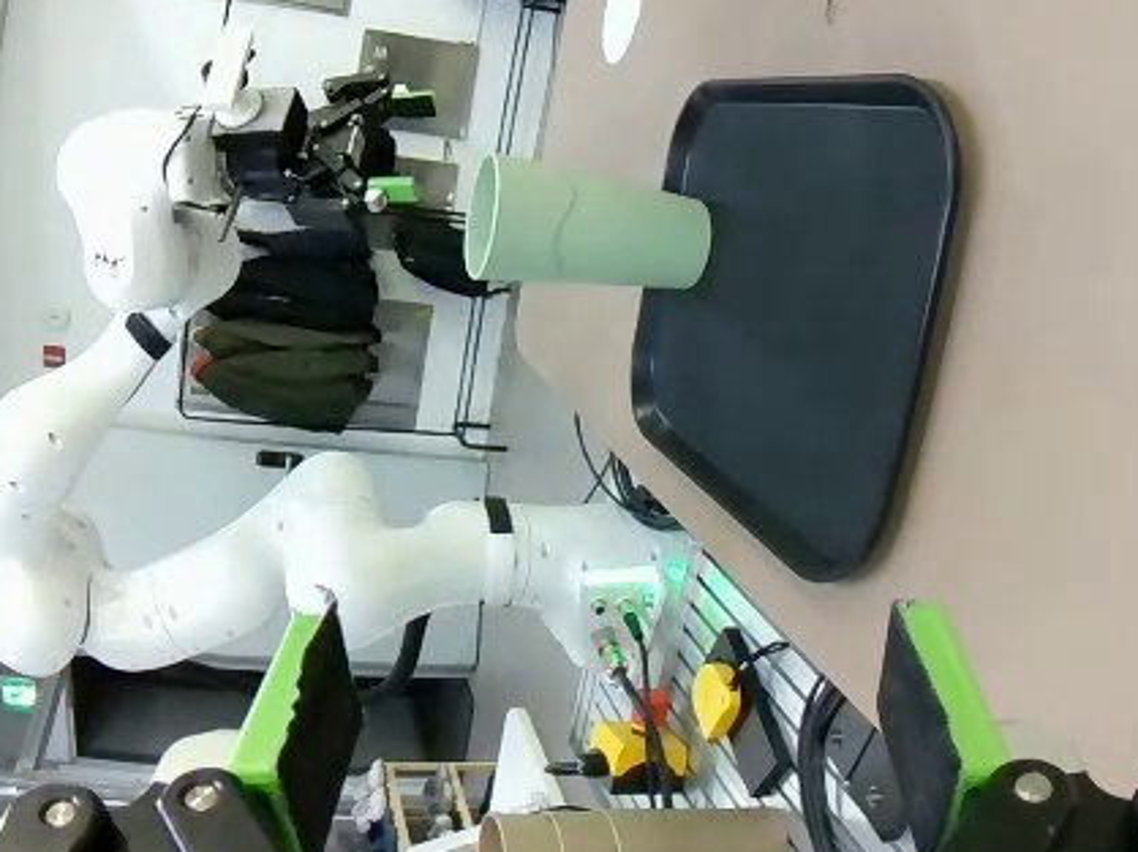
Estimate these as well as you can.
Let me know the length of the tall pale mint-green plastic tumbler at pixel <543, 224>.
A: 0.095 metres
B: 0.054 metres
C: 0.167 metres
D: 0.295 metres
C

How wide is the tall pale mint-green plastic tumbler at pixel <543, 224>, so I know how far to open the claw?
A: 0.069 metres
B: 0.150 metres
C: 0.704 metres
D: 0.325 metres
A

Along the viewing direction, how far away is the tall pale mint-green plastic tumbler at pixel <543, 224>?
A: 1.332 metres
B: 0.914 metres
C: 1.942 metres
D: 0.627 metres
D

